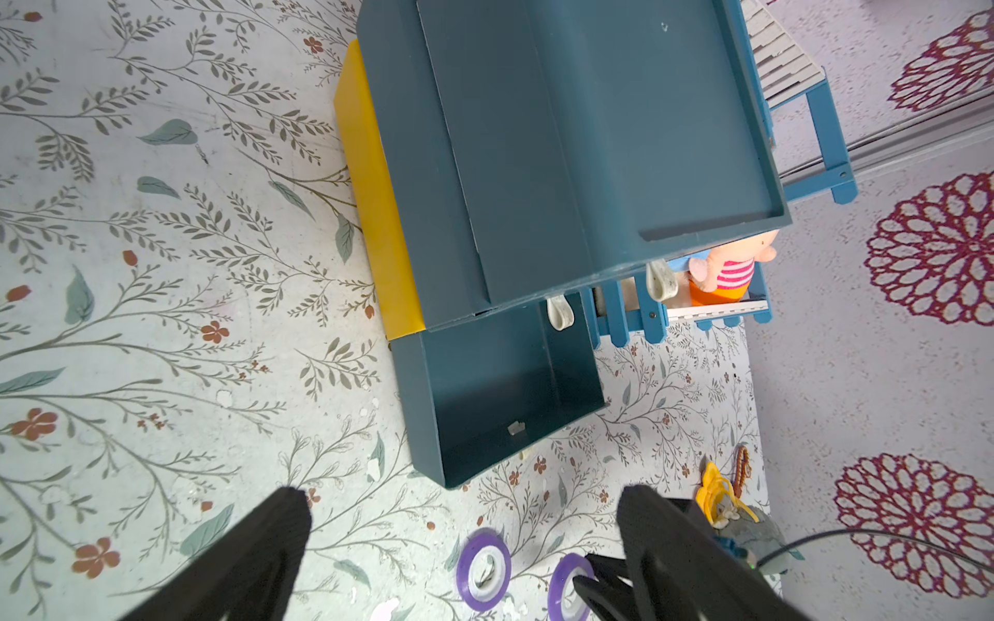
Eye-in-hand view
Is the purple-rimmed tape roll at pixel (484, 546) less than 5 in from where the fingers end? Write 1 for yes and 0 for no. 0
